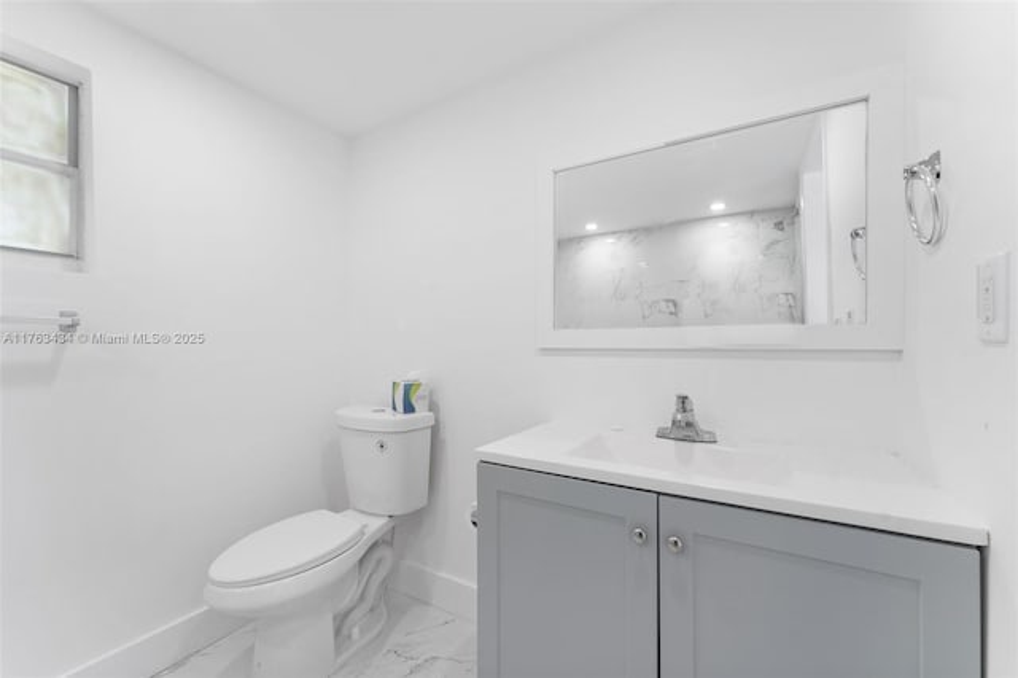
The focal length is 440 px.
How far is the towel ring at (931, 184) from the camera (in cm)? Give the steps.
Edge pixels: (923, 158), (928, 247)
Physical size ≈ 17.1 cm
Size in pixels = sqrt((928 - 923)^2 + (247 - 158)^2) = 89 px
Distance = focal length * physical size / size in pixels = 440 * 17.1 / 89 = 84.5 cm
